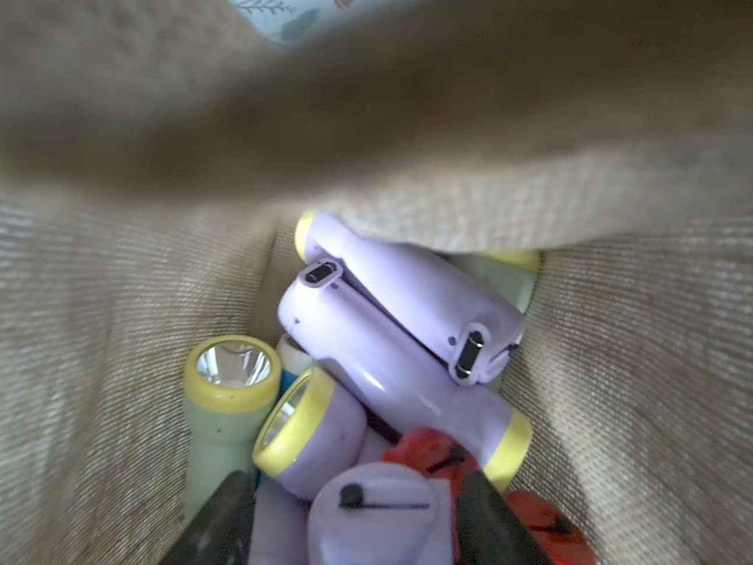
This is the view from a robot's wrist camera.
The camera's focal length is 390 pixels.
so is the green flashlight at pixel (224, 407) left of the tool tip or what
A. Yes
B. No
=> A. Yes
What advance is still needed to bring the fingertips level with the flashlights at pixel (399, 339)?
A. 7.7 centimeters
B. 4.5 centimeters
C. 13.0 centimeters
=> A. 7.7 centimeters
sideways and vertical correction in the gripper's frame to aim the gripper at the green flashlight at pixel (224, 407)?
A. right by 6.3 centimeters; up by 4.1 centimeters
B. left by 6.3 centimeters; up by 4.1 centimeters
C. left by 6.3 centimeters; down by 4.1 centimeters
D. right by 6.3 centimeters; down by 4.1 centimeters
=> C. left by 6.3 centimeters; down by 4.1 centimeters
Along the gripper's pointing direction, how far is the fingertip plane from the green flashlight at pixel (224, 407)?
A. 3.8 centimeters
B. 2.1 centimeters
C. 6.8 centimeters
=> C. 6.8 centimeters
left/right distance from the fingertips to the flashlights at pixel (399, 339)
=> right by 1.5 centimeters
